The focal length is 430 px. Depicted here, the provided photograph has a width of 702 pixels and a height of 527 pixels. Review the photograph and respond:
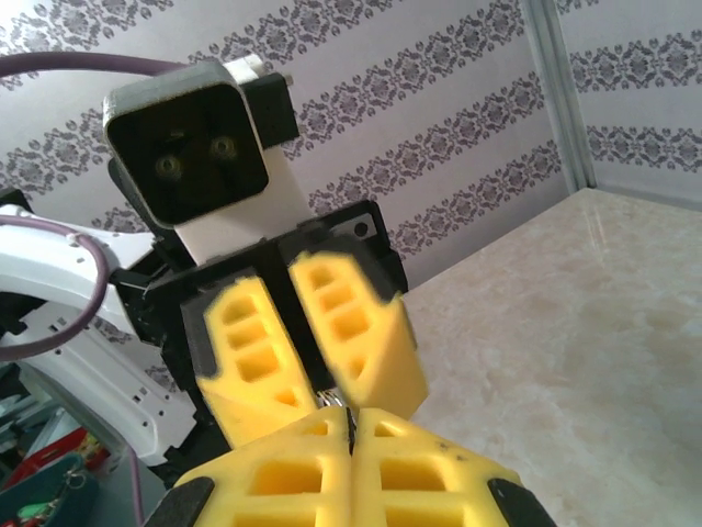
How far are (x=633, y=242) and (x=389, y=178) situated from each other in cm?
39.5

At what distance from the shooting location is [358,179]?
763 mm

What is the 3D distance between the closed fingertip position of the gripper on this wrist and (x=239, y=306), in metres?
0.060

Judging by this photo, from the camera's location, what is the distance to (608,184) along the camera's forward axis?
2.679 feet

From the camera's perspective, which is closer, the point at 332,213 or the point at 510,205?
the point at 332,213

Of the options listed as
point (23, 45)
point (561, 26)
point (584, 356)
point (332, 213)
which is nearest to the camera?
point (332, 213)

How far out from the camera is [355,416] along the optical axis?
92 mm

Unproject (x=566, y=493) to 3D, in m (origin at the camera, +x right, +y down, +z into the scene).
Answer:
(0.195, 0.204, 0.387)

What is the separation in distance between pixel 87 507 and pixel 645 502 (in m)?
0.650

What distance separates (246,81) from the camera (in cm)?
14.0

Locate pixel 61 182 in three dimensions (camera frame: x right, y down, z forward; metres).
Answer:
(-0.439, -0.129, 0.648)

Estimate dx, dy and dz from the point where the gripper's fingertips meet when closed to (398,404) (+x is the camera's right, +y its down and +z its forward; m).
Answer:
(0.012, 0.001, 0.021)

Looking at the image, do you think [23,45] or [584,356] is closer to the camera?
[584,356]

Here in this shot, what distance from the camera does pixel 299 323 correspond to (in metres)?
0.172

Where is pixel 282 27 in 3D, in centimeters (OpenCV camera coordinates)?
(-10.5, -36.6, 65.4)

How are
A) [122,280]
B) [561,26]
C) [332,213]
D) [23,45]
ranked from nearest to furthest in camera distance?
[332,213], [122,280], [23,45], [561,26]

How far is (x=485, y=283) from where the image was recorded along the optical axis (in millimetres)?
712

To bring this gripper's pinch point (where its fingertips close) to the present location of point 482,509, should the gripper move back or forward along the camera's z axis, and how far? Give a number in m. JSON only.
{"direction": "back", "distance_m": 0.037}

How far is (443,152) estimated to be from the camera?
30.88 inches

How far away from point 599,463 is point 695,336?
18.7cm

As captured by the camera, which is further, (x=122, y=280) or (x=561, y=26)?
(x=561, y=26)

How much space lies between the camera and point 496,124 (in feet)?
2.595

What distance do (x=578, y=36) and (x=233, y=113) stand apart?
776 mm

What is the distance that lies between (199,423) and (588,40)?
800 millimetres

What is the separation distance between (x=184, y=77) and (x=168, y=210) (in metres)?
0.043

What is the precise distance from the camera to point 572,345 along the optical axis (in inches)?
20.59

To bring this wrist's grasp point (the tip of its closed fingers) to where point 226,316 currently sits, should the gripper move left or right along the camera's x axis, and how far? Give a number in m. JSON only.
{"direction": "left", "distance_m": 0.039}
